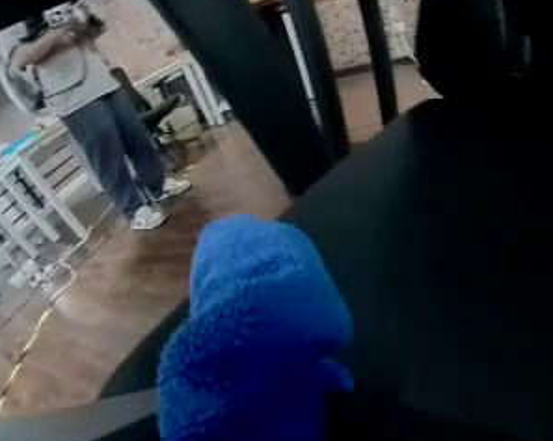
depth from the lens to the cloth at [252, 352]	6.4 cm
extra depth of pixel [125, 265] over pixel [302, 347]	122.8 cm
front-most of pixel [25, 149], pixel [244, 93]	pixel [244, 93]
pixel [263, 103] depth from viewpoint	19.8 cm
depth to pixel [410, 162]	19.3 cm
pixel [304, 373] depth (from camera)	6.8 cm
